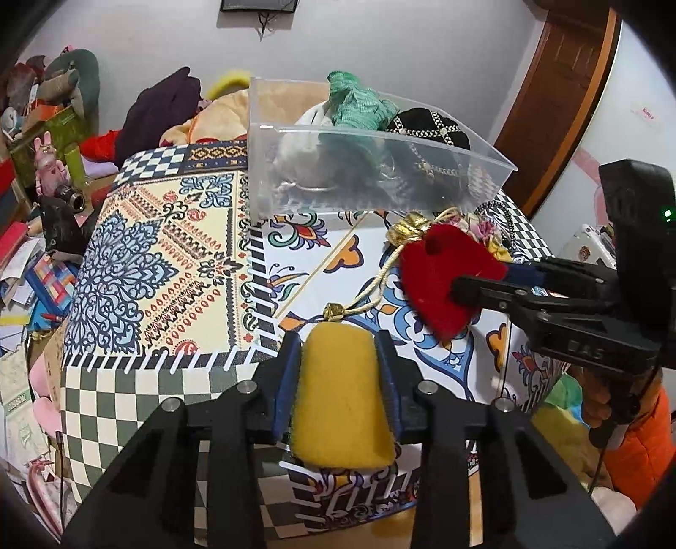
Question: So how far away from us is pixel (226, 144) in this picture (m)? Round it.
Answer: roughly 0.25 m

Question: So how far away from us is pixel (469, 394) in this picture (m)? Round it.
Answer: roughly 0.13 m

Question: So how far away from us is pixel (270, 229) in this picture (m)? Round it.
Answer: roughly 0.18 m

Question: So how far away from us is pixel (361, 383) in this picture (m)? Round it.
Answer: roughly 0.09 m

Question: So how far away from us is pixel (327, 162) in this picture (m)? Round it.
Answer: roughly 0.16 m

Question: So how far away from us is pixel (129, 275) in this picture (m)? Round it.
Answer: roughly 0.13 m

